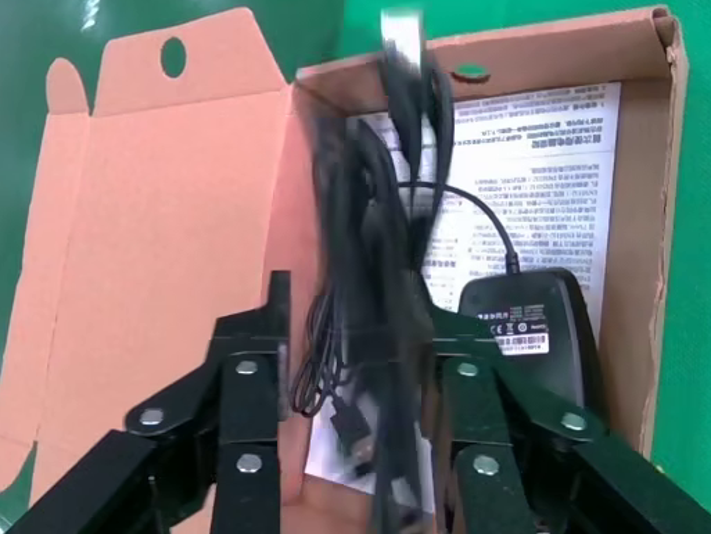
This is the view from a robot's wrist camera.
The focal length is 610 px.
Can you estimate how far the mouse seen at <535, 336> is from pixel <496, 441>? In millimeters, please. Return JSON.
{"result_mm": 146}
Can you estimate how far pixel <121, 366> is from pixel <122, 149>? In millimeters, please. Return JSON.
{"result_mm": 143}
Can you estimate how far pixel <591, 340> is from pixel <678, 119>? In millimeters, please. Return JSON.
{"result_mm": 87}
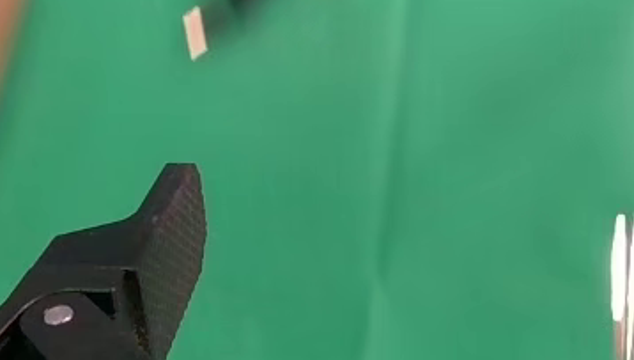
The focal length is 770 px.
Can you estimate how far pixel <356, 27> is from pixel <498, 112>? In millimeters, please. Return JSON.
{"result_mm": 111}
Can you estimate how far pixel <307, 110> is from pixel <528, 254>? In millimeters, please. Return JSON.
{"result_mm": 163}
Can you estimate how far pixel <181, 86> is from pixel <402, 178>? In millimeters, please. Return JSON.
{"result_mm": 154}
